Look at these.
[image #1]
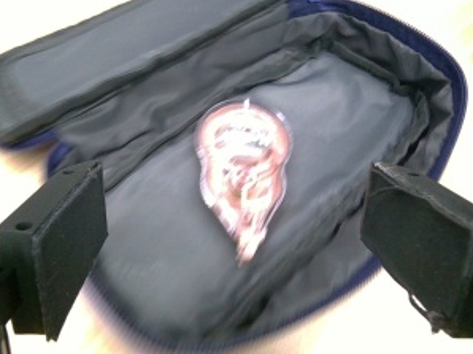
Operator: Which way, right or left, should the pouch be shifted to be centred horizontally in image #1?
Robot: Right
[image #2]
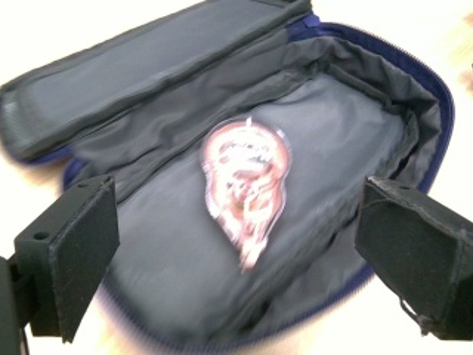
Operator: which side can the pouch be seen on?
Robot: Left
